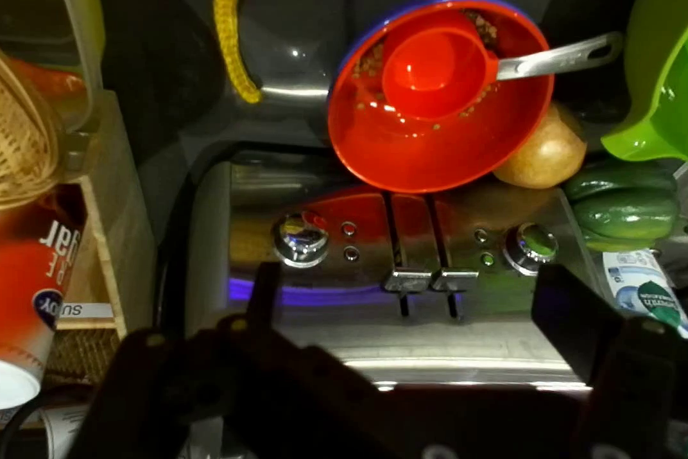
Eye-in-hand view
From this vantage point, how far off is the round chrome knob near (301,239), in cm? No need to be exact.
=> 29
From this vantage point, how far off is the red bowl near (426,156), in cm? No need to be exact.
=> 34
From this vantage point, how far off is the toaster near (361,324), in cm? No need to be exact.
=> 28
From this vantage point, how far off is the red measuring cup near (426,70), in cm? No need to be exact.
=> 30
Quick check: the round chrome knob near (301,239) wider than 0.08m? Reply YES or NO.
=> NO
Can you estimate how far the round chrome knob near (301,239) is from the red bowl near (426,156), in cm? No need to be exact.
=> 12
